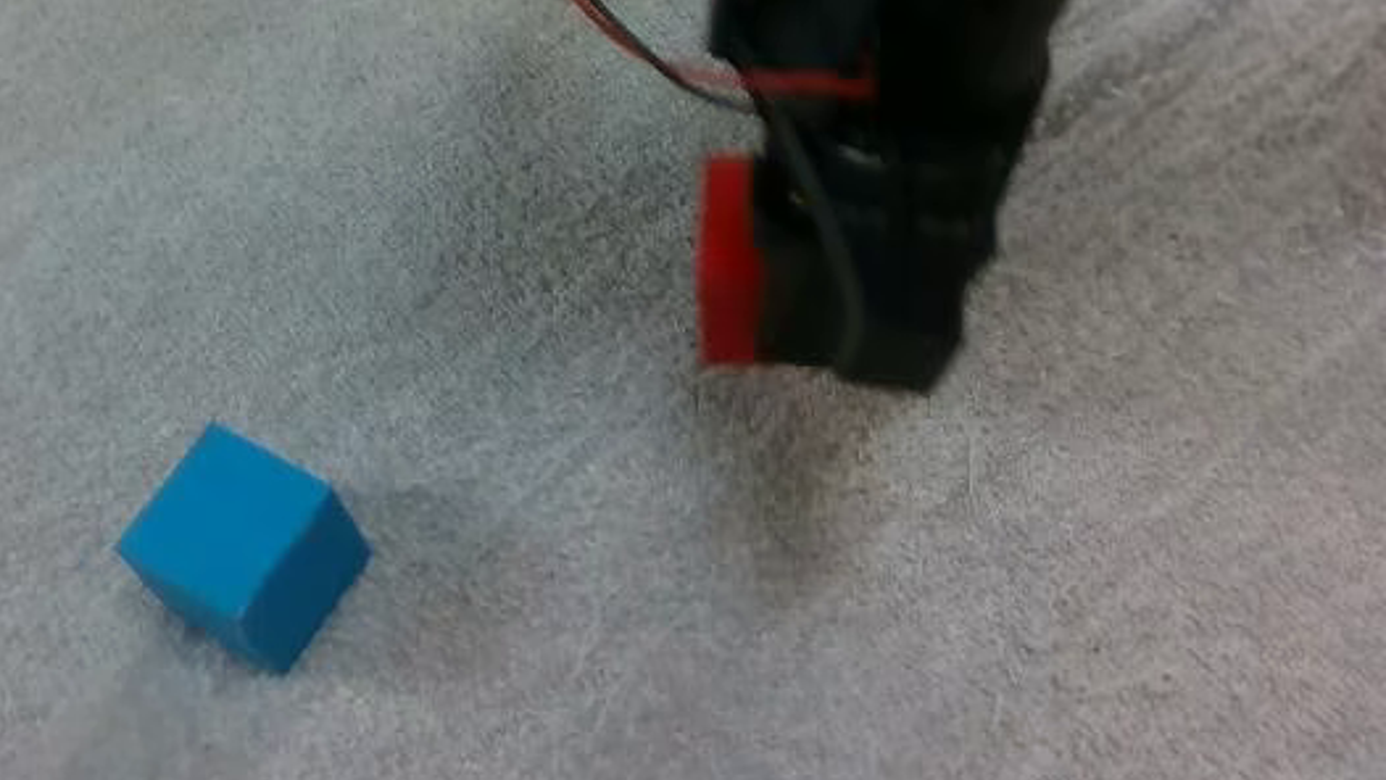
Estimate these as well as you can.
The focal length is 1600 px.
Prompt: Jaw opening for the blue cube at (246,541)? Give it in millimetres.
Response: The blue cube at (246,541) is roughly 39 millimetres across.

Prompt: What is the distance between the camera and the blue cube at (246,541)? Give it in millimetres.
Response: From the viewpoint of this photo, the blue cube at (246,541) is 289 millimetres away.

